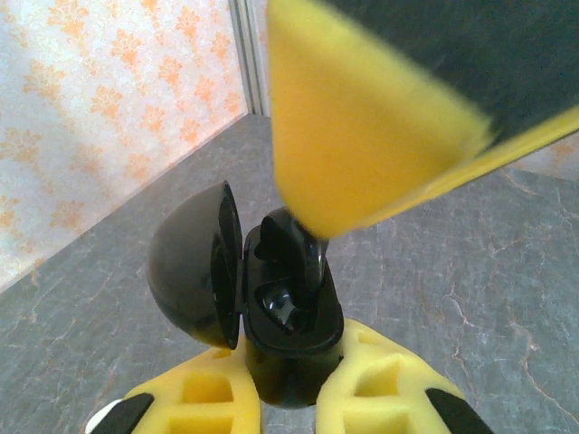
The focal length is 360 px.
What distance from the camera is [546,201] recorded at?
531 mm

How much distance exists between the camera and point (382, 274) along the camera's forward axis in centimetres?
46.1

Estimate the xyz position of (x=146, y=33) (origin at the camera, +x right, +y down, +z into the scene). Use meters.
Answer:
(-0.233, -0.308, 0.591)

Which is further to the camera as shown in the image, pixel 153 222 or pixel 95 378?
pixel 153 222

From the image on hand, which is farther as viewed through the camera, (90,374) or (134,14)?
(134,14)

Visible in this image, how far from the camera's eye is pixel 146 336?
16.73 inches

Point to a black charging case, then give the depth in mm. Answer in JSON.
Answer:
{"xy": [291, 318], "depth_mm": 74}

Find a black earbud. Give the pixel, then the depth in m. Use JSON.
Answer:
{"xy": [288, 240], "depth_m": 0.082}

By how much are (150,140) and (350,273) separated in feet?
1.456

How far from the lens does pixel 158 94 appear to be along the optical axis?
0.647 meters

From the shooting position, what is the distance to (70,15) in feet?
1.605

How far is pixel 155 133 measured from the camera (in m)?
0.663

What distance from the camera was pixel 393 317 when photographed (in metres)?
0.413

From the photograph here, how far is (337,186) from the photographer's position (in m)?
0.057

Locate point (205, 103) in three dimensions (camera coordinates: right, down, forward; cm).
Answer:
(-16.7, -24.1, 74.9)

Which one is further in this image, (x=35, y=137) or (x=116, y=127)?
(x=116, y=127)

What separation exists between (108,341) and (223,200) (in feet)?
1.396

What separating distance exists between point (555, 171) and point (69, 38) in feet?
2.631

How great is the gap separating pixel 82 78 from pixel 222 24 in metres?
0.322
